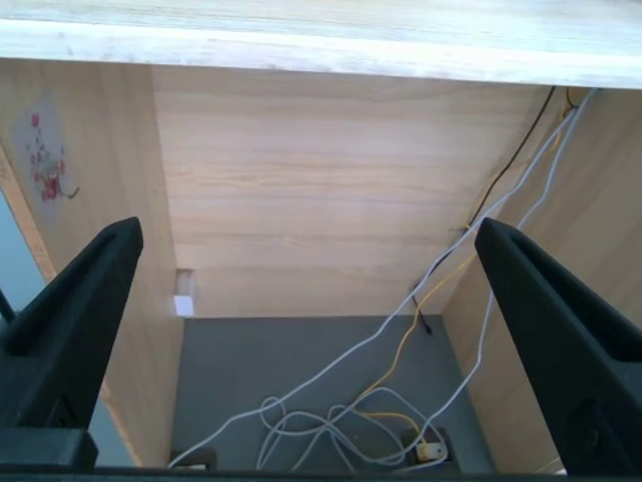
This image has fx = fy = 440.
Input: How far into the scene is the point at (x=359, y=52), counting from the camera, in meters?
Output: It's about 0.219 meters away.
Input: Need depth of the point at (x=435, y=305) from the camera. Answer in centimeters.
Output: I'd say 128.9 centimeters.
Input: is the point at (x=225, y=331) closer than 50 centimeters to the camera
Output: No.
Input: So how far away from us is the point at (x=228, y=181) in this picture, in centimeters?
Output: I'd estimate 89.6 centimeters.
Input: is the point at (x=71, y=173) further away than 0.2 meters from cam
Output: Yes.
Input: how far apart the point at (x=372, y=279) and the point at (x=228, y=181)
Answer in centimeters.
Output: Around 48.2 centimeters, point to point.
